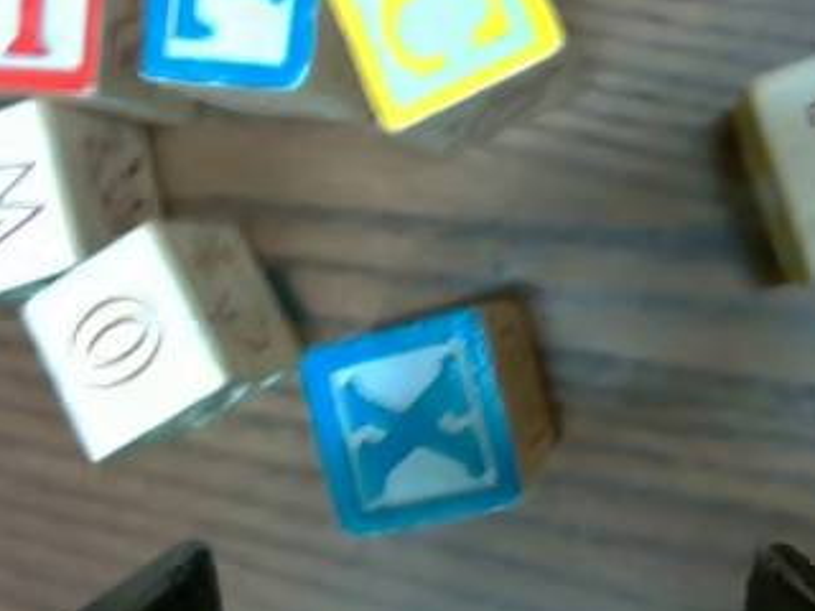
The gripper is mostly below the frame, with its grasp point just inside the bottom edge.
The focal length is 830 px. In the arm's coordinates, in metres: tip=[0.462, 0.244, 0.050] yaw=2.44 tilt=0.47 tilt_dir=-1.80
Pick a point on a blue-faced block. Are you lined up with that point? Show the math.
Blue-faced block: at (436, 431)
Where the gripper would land: (546, 475)
Error right in the picture ≈ -0.011 m
Error up in the picture ≈ 0.013 m
Picture right, in the arm's axes = (cos(yaw), sin(yaw)) = (cos(2.44), sin(2.44)) = (-0.764, 0.645)
Picture up, in the arm's axes = (-sin(yaw), cos(yaw)) = (-0.645, -0.764)
Move = error right × picture right + error up × picture up = -0.011 × (-0.764, 0.645) + 0.013 × (-0.645, -0.764) = (0.000, -0.017) m
New position = tip + move = (0.462, 0.244) + (0.000, -0.017) = (0.462, 0.227) m
Length of the move = √(0.000² + (-0.017)²) = 0.017 m
Lined up (within 0.02 m)? 0.017 < 0.02, so yes
